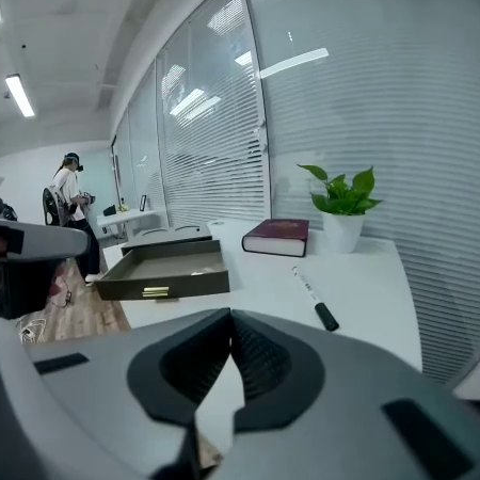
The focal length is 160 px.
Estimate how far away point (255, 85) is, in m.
0.557
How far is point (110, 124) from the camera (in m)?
2.605
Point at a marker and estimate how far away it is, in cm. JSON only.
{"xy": [314, 298], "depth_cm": 20.8}
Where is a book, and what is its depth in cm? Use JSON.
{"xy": [276, 236], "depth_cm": 38.8}
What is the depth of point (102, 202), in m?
2.991
